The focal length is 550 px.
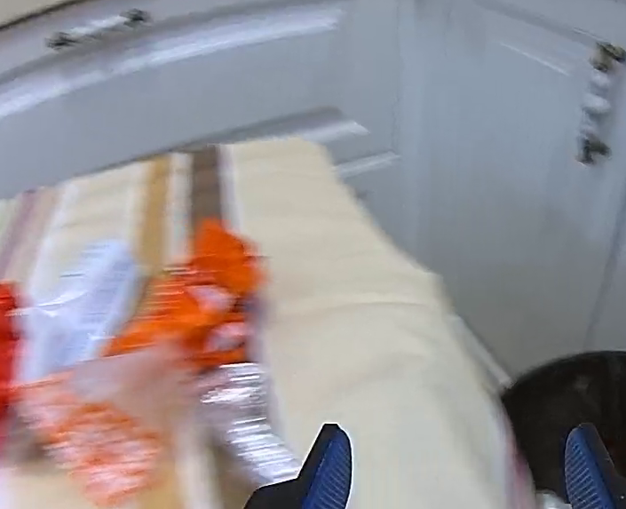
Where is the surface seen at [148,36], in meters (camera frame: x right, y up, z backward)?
(-0.209, 0.257, -0.604)

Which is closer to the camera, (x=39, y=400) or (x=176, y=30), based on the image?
(x=39, y=400)

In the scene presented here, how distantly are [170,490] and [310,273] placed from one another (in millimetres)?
131

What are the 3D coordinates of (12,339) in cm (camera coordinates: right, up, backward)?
(-14.3, -3.5, -22.7)

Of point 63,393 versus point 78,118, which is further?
point 78,118

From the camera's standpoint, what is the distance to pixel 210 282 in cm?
22.1

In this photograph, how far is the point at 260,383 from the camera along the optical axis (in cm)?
22.0

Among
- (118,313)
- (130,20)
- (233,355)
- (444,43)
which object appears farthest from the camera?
(444,43)

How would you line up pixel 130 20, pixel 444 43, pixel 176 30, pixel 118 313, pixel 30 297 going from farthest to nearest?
pixel 444 43
pixel 176 30
pixel 130 20
pixel 30 297
pixel 118 313

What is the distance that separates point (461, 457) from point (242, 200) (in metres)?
0.221

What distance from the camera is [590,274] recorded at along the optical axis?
52.4cm

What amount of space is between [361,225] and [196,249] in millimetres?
115

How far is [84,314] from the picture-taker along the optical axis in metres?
0.243

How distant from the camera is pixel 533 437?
415 millimetres

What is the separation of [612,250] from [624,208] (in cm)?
5.3

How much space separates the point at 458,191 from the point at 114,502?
65.2cm

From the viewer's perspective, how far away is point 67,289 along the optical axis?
0.824 ft

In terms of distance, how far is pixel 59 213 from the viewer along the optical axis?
1.226 ft

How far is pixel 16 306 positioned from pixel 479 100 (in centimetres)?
56.2

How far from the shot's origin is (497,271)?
27.93 inches

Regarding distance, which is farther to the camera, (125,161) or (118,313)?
(125,161)

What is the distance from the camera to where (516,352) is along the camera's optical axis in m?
0.723

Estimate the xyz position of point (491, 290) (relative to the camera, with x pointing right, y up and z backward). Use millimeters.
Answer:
(249, -49, -737)
